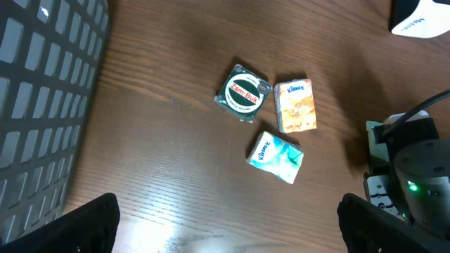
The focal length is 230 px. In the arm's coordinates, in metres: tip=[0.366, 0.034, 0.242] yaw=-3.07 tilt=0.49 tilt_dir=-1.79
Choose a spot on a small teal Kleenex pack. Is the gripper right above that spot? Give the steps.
Small teal Kleenex pack: pixel (275, 157)
Going straight down, the gripper lands at: (200, 152)
Gap right in the image ≈ 0.104 m
Gap up in the image ≈ -0.004 m
Image right, in the arm's axes = (cos(yaw), sin(yaw)) = (cos(-3.07), sin(-3.07)) = (-0.997, -0.072)
Image up, in the arm's axes = (-sin(yaw), cos(yaw)) = (0.072, -0.997)
Move = gap right × image right + gap up × image up = 0.104 × (-0.997, -0.072) + (-0.004) × (0.072, -0.997) = (-0.104, -0.003) m
Target = tip + move = (0.366, 0.034) + (-0.104, -0.003) = (0.262, 0.031) m
Length of the move = √((-0.104)² + (-0.003)²) = 0.104 m
Lined up (within 0.02 m)? 0.104 ≥ 0.02, so no
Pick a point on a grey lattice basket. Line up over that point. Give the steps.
Grey lattice basket: pixel (53, 30)
Going straight down, the gripper lands at: (200, 152)
Gap right in the image ≈ -0.122 m
Gap up in the image ≈ 0.109 m
Image right, in the arm's axes = (cos(yaw), sin(yaw)) = (cos(-3.07), sin(-3.07)) = (-0.997, -0.072)
Image up, in the arm's axes = (-sin(yaw), cos(yaw)) = (0.072, -0.997)
Move = gap right × image right + gap up × image up = -0.122 × (-0.997, -0.072) + 0.109 × (0.072, -0.997) = (0.129, -0.100) m
Target = tip + move = (0.366, 0.034) + (0.129, -0.100) = (0.495, -0.066) m
Length of the move = √(0.129² + (-0.100)²) = 0.163 m
Lined up to begin with (within 0.02 m)? 0.163 ≥ 0.02, so no
